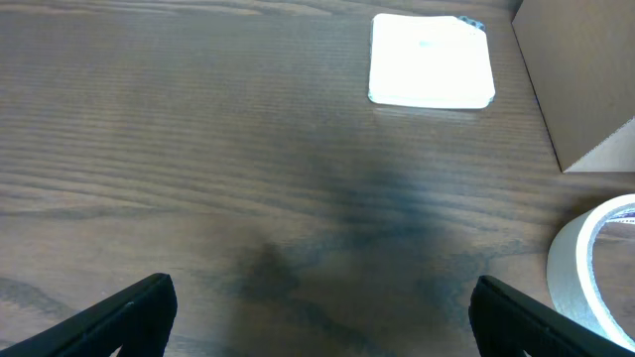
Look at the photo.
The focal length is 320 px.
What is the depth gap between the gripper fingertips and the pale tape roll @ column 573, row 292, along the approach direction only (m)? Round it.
0.04 m.
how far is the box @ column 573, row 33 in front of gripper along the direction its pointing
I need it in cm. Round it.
13 cm.
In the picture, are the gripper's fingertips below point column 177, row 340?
No.
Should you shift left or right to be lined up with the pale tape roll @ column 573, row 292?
Right.
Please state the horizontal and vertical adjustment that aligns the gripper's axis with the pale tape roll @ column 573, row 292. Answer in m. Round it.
Right: 0.11 m, then down: 0.04 m.
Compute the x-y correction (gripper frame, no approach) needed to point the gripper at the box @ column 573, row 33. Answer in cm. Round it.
Right: 15 cm, then up: 7 cm.
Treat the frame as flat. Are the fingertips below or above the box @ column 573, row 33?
Below.
